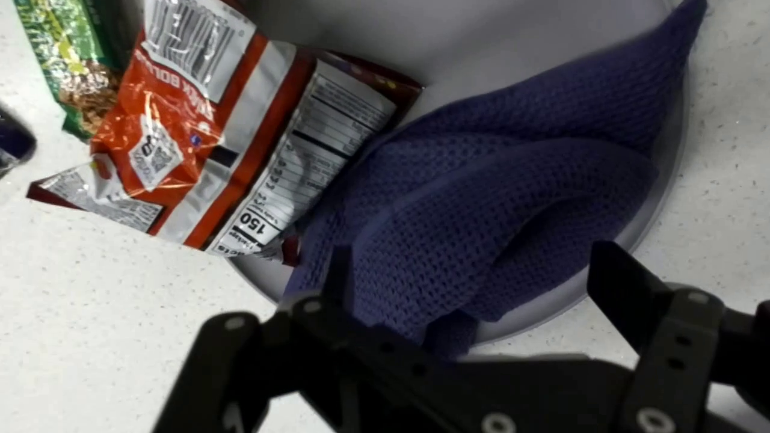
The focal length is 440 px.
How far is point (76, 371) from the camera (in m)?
0.334
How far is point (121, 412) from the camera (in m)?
0.353
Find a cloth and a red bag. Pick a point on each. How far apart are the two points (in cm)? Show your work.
Cloth: at (457, 228), depth: about 18.2 cm
Red bag: at (228, 144), depth: about 18.0 cm
Gap across the image: about 10.0 cm
Depth gap = 18.2 - 18.0 = 0.2 cm
Distance = sqrt(gap across the image^2 + depth gap^2) = sqrt(10.0^2 + 0.2^2) = 10.0 cm
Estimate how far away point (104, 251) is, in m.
0.286
